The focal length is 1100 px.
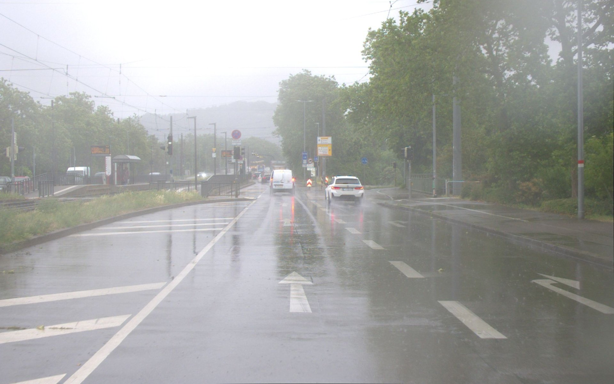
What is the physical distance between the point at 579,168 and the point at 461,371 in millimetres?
31603

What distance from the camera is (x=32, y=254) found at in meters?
19.6

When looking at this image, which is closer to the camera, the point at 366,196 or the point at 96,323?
the point at 96,323

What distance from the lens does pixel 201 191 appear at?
52380 millimetres

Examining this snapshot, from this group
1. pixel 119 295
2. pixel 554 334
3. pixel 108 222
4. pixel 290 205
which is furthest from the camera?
pixel 290 205

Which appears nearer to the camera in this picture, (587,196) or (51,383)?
(51,383)

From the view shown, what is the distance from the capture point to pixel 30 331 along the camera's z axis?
1046cm

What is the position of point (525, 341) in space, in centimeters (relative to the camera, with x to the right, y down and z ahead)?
(202, 140, 1004)

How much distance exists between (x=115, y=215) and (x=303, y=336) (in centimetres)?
2200

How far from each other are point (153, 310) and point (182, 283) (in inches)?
116

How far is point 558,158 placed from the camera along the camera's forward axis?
45360mm

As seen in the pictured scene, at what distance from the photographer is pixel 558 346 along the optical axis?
32.3 feet

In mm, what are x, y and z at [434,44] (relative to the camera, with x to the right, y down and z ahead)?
(4509, -4988, 38237)

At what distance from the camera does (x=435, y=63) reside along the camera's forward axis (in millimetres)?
45900

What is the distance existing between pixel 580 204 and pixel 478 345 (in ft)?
87.6

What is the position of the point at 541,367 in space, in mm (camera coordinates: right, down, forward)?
(1897, 1429, 8777)

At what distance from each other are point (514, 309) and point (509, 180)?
3654 cm

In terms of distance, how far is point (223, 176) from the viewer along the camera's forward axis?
74555 mm

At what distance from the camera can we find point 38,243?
63.9 feet

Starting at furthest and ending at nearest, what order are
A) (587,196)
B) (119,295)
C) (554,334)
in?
(587,196), (119,295), (554,334)

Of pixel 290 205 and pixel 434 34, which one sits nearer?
pixel 434 34

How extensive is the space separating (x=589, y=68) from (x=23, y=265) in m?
19.4

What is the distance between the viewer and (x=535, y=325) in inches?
445
